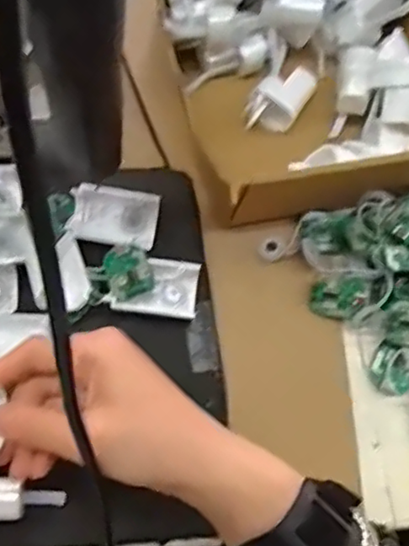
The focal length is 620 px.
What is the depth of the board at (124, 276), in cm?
38.9
